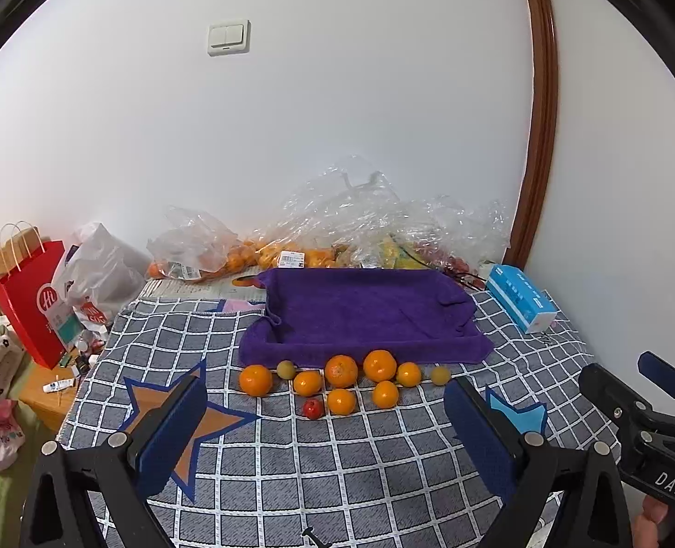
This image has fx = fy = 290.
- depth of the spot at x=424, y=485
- approx. 8.8 inches
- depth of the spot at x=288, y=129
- approx. 21.1 inches
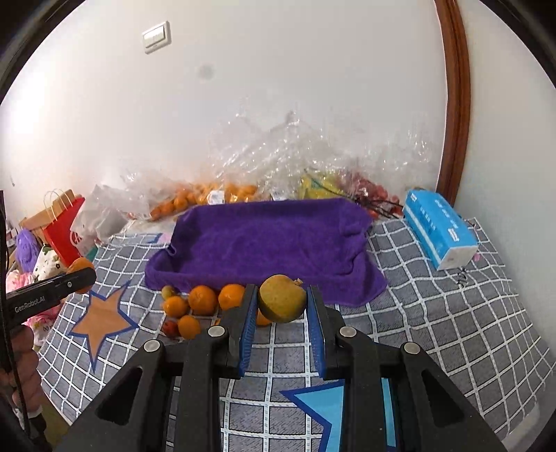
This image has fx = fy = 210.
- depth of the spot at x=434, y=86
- approx. 13.9 inches
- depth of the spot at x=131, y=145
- approx. 19.7 inches
